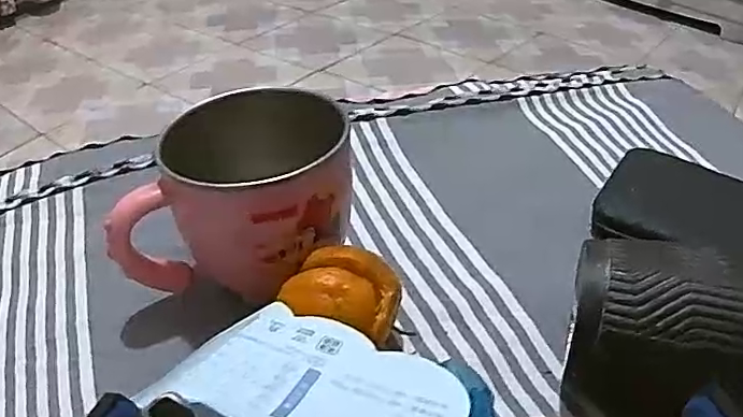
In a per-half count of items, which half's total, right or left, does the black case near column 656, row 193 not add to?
left
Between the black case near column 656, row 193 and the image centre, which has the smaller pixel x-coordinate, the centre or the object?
the centre
